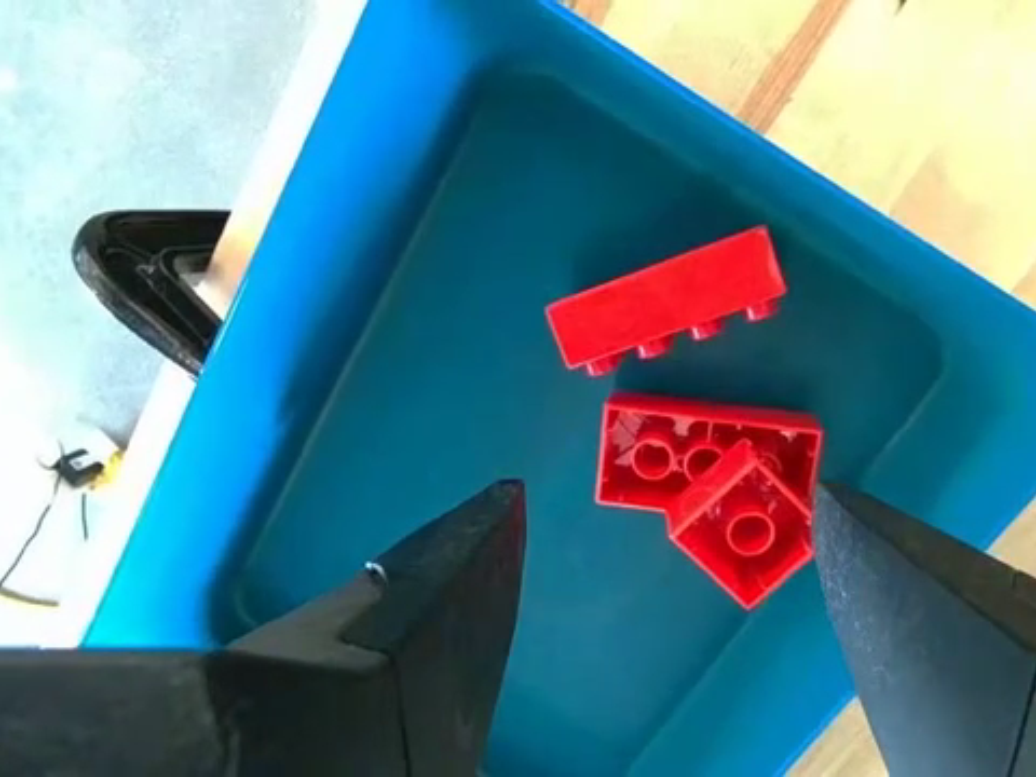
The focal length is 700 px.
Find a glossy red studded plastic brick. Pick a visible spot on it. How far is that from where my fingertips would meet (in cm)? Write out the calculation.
Where the fingertips would meet: at (682, 517), depth ≈ 11.0 cm
Glossy red studded plastic brick: at (739, 514), depth ≈ 19.1 cm
Ahead = object depth - fingertip depth = 19.1 - 11.0 = 8.1 cm
Right of the fingertips ≈ 2.3 cm
Down from the fingertips ≈ 1.4 cm
Total distance = √(ahead² + right² + down²) = √(8.1² + 2.3² + 1.4²) = 8.5 cm
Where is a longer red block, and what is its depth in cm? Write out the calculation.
Pixel: (678, 298)
Edge pixels: (557, 345), (778, 265)
Span in pixels = √((778 - 557)² + (345 - 265)²) = 235 px
True span ≈ 6.5 cm
Distance = focal length × true span / span in pixels = 700 × 6.5 / 235 = 19.4 cm
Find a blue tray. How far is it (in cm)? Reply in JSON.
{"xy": [514, 165], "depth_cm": 22.3}
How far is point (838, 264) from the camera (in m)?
0.214
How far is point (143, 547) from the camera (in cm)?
20.9
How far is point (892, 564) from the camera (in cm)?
8.4
